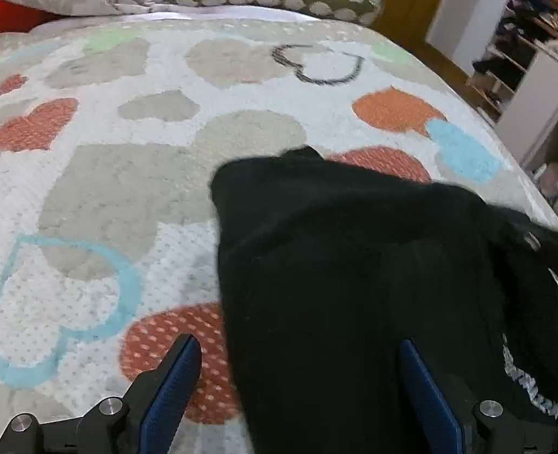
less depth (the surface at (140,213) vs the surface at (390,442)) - the surface at (390,442)
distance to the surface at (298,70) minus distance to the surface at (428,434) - 28 cm
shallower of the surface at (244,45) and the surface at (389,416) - the surface at (389,416)
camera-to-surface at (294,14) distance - 53 cm
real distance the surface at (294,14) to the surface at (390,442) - 64 cm
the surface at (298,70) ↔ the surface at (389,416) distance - 35 cm
